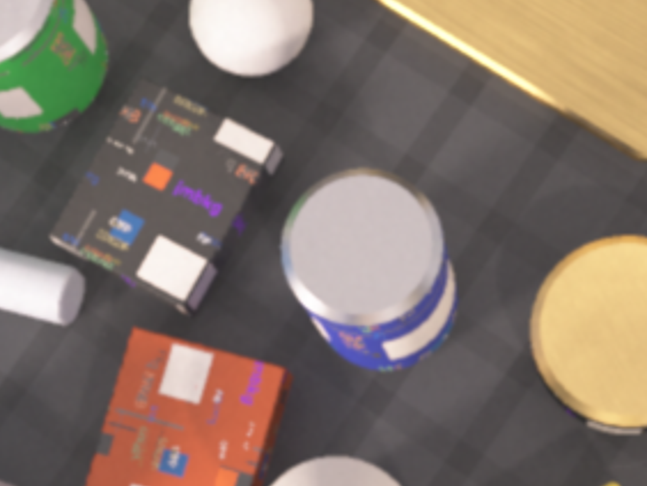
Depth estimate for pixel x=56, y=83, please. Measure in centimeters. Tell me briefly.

From where the picture was taken, pixel x=56, y=83 is about 87.1 centimeters away.

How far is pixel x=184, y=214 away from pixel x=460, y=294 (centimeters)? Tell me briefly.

The direct distance between pixel x=184, y=214 and pixel x=460, y=294 works out to 13.4 centimeters.

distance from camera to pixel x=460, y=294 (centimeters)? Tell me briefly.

In camera coordinates, pixel x=460, y=294 has a depth of 87.7 centimeters.

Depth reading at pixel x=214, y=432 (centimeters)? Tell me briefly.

The camera is separated from pixel x=214, y=432 by 85.0 centimeters.

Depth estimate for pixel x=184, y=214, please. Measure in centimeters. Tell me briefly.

Pixel x=184, y=214 has a depth from the camera of 87.2 centimeters.

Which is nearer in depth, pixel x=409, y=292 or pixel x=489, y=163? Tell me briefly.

For pixel x=409, y=292 versus pixel x=489, y=163, closer to the camera is pixel x=409, y=292.

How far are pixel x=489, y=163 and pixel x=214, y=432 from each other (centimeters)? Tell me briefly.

The estimated distance from pixel x=214, y=432 to pixel x=489, y=163 is 18.2 centimeters.

